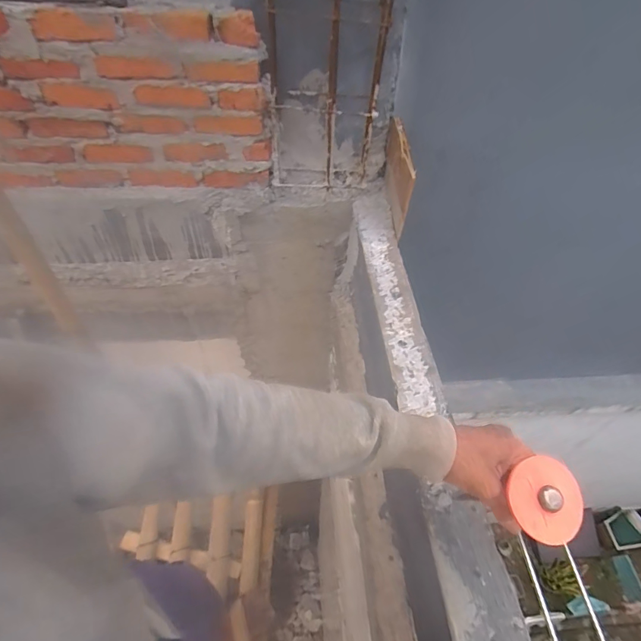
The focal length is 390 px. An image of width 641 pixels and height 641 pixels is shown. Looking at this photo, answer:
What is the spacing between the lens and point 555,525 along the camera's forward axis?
14.66 inches

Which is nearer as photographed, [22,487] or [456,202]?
[22,487]

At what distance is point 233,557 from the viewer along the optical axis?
1215 millimetres

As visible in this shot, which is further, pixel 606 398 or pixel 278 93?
pixel 606 398

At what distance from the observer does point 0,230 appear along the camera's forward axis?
2.969ft

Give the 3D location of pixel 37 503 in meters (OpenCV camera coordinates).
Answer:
(-0.177, 0.114, 0.244)

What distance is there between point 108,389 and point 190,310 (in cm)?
99.1

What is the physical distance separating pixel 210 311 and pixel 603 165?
1401mm

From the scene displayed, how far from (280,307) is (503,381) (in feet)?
3.924

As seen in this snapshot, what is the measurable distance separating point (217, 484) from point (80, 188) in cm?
79.2

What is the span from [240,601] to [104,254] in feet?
3.079

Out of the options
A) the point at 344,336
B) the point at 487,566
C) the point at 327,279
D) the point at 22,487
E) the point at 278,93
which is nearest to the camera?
the point at 22,487

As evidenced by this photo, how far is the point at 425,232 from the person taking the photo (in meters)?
1.504

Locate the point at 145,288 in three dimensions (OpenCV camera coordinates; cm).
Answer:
(-49.4, -9.0, 110.9)

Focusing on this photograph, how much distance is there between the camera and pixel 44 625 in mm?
220

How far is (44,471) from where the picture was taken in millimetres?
249

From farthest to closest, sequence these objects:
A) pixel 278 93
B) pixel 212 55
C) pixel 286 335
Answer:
pixel 286 335
pixel 278 93
pixel 212 55

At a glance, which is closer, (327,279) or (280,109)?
(280,109)

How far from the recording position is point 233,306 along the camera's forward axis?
1.259 m

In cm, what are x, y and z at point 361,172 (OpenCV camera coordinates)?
(10.3, -37.9, 101.4)

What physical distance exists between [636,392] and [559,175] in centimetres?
116.3

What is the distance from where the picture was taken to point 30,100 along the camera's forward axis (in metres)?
0.719

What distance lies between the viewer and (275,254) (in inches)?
43.66
